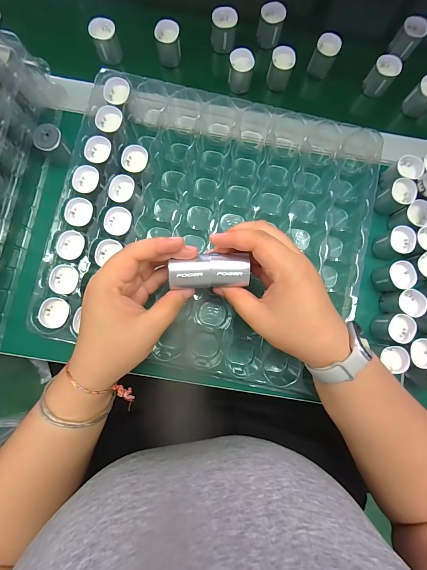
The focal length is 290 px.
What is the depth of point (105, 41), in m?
0.344
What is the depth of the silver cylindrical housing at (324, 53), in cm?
36.6
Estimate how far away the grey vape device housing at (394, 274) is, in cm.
32.5
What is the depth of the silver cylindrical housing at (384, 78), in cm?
36.7
